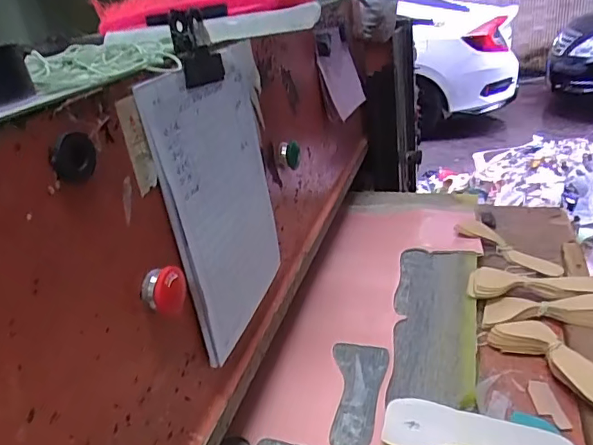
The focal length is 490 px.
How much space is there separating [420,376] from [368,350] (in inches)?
3.04

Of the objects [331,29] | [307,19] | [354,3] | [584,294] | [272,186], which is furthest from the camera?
[354,3]

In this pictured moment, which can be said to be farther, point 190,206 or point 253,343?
point 253,343

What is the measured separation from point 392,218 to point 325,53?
0.370 m

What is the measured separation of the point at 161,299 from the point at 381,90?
0.853m

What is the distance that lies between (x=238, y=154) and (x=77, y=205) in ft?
0.744

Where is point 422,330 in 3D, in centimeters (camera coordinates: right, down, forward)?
(18.0, 15.4, 71.0)

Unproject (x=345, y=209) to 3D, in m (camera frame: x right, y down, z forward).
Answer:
(0.105, -0.027, 1.072)

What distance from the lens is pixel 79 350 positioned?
0.322m

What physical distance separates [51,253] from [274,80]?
0.421 metres

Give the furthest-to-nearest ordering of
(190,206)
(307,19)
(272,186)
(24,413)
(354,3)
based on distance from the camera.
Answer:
1. (354,3)
2. (272,186)
3. (307,19)
4. (190,206)
5. (24,413)

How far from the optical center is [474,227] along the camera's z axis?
93.6 cm

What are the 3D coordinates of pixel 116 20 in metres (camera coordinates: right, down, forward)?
(-0.291, -0.327, 0.801)

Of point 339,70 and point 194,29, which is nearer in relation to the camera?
point 194,29

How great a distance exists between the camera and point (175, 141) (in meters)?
0.410

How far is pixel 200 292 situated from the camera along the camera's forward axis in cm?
44.3

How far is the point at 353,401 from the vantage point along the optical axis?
0.606 meters

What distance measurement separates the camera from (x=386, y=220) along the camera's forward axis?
3.361ft

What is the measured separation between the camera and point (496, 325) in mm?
701

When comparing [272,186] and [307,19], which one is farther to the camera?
[272,186]

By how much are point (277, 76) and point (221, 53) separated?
0.165 m

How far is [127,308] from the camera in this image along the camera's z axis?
36.5cm

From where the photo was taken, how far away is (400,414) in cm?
56.4
